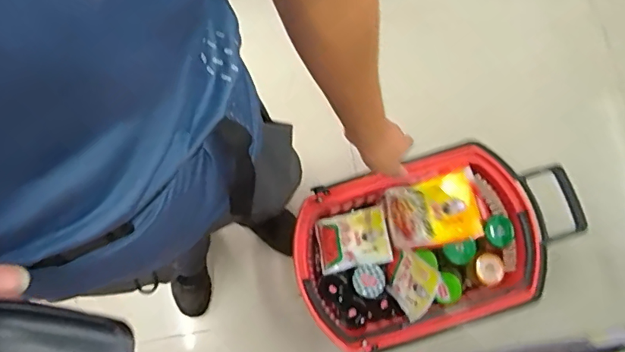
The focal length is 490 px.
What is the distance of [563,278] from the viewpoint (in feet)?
4.016

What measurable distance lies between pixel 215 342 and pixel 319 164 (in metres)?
0.511

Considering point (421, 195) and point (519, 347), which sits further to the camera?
point (519, 347)

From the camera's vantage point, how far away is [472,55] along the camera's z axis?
1857mm

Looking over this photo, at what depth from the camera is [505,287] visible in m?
0.948

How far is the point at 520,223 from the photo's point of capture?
95.0 centimetres

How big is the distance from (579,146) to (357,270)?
1.249m

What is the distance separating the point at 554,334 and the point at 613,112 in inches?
36.98

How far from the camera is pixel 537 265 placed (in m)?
0.922

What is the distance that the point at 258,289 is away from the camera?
1.239 meters

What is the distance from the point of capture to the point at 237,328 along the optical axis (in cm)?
120.6

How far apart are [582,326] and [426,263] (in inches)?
20.42

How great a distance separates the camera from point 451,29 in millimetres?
1874

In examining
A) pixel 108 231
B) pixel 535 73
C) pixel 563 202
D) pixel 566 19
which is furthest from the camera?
pixel 535 73

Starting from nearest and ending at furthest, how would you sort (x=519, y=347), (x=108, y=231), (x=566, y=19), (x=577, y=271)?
(x=108, y=231) → (x=519, y=347) → (x=577, y=271) → (x=566, y=19)

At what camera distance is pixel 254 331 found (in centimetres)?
119.9

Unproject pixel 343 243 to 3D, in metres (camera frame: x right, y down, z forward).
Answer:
(0.064, 0.139, 0.992)

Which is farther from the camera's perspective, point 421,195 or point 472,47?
point 472,47

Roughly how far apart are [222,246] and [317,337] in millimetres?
340

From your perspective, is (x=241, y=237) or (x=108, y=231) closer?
(x=108, y=231)

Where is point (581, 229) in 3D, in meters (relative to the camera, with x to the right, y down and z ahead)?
(0.517, 0.103, 0.935)

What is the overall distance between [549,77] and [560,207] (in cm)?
93.3

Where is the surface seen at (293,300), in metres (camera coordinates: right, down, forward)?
(-0.048, 0.309, 1.211)
